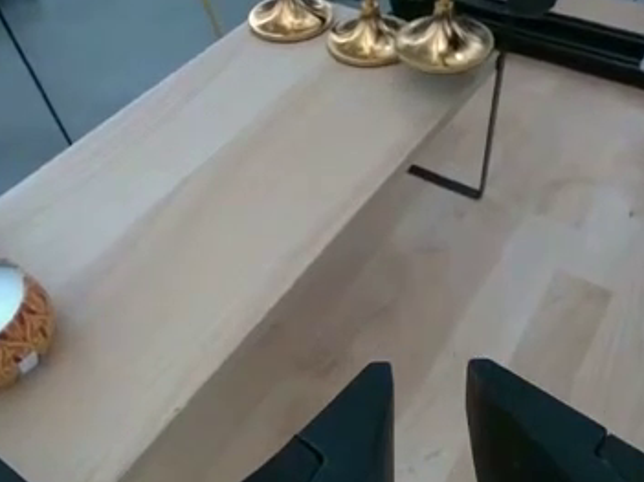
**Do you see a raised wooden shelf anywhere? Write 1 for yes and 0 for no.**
1

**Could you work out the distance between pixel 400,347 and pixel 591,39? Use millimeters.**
464

